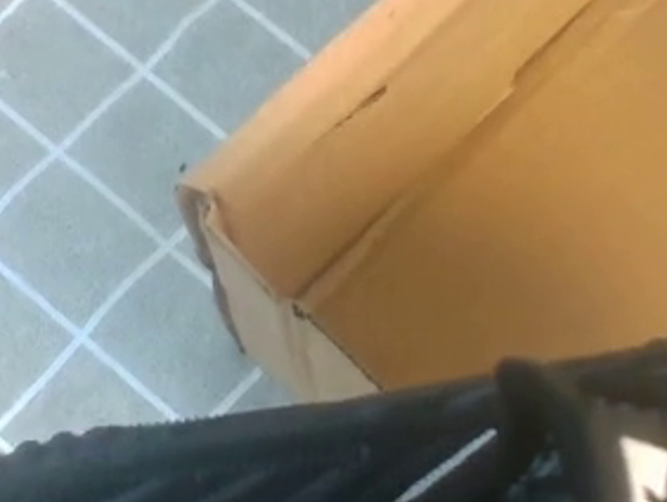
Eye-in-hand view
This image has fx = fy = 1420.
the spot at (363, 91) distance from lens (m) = 0.336
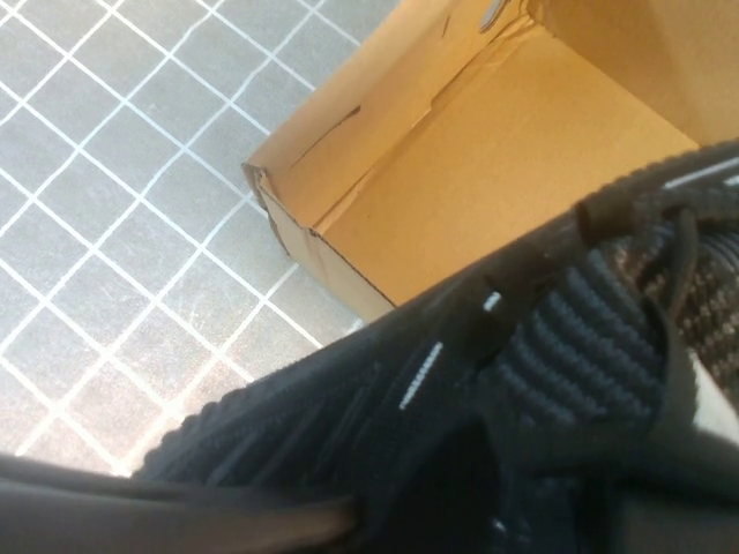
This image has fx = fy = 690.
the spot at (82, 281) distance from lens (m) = 0.396
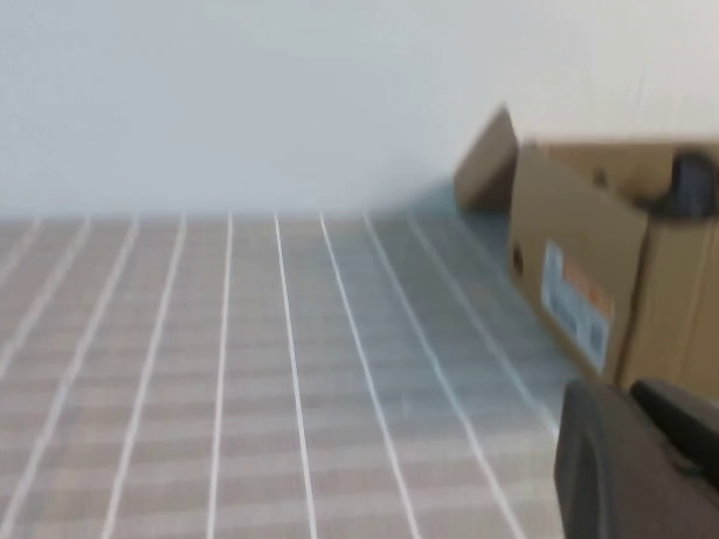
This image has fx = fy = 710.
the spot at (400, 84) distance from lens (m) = 0.728
